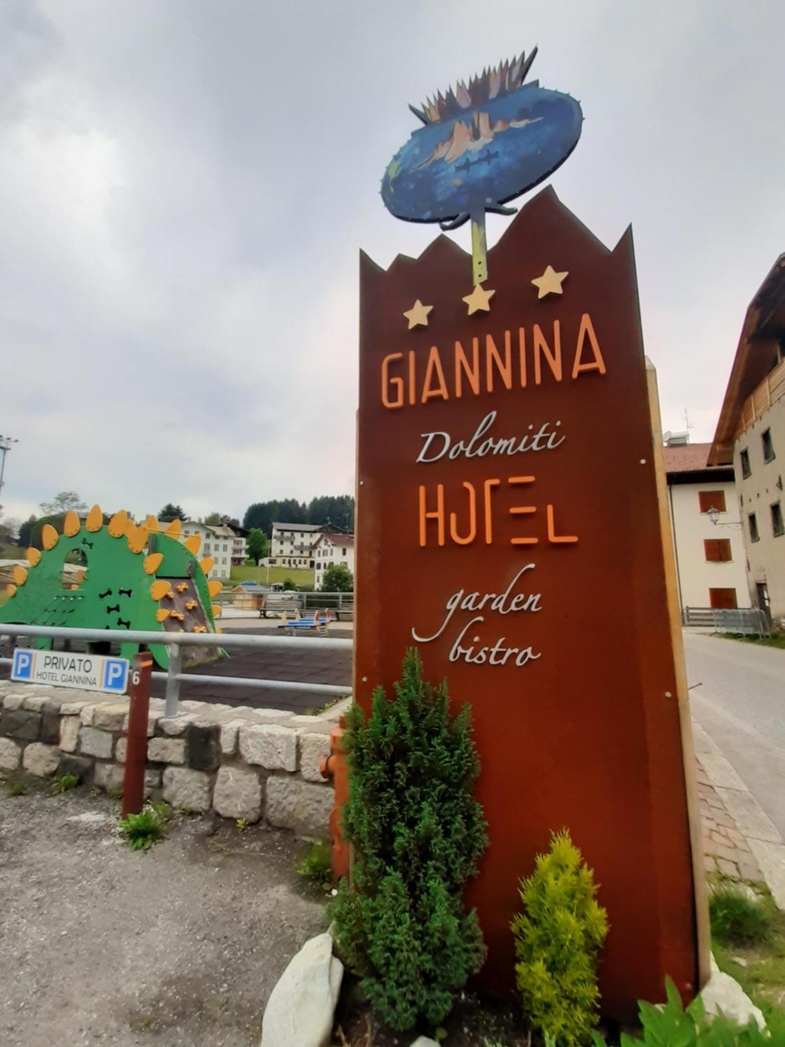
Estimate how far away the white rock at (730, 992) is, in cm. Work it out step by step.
Opposite edges: (709, 962), (765, 1026)
True size: about 27.3 cm
Size in the image = sqrt((765 - 709)^2 + (1026 - 962)^2) = 85 px
Focal length: about 500 px
Distance from the camera = focal length * true size / size in the image = 500 * 27.3 / 85 = 160.6 cm
